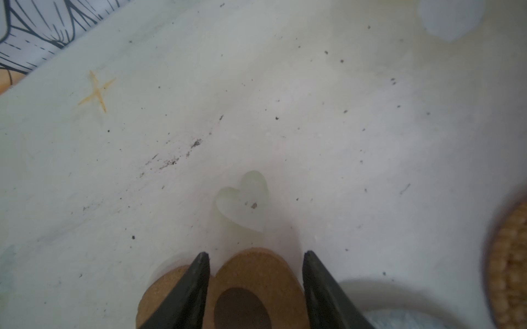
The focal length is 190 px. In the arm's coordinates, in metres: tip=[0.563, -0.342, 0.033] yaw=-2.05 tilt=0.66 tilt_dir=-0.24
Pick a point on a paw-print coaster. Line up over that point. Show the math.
Paw-print coaster: pixel (256, 280)
Where the gripper would land: (257, 260)
Gap right in the image ≈ 0.000 m
Gap up in the image ≈ -0.010 m
Image right, in the arm's axes = (cos(yaw), sin(yaw)) = (cos(-2.05), sin(-2.05)) = (-0.461, -0.887)
Image up, in the arm's axes = (-sin(yaw), cos(yaw)) = (0.887, -0.461)
Move = gap right × image right + gap up × image up = 0.000 × (-0.461, -0.887) + (-0.010) × (0.887, -0.461) = (-0.009, 0.005) m
Goal = tip + move = (0.563, -0.342) + (-0.009, 0.005) = (0.554, -0.337) m
Length of the move = √((-0.009)² + 0.005²) = 0.010 m
Lined up before moving (within 0.02 m)? 0.010 < 0.02, so yes
